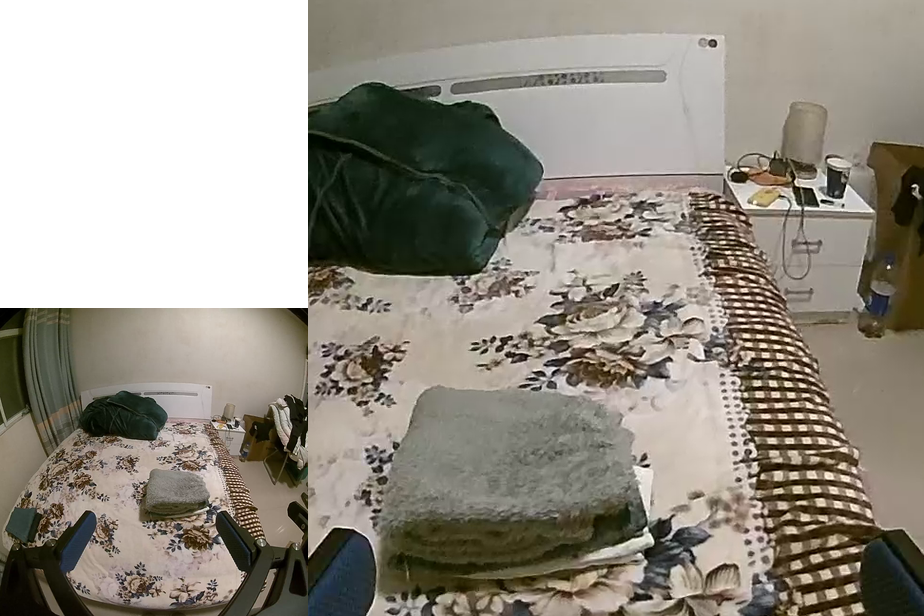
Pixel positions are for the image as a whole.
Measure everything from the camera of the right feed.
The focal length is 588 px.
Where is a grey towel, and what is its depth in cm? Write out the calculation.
Location: (516, 473)
Opposite edges: (383, 494), (634, 468)
Size in pixels = sqrt((634 - 383)^2 + (494 - 468)^2) = 252 px
Actual size ≈ 31.3 cm
Distance from the camera = focal length * actual size / size in pixels = 588 * 31.3 / 252 = 73.0 cm
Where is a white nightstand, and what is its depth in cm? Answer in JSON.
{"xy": [806, 235], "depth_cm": 178.7}
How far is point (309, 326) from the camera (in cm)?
120.9
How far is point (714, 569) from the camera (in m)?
0.736
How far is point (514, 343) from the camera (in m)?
1.163
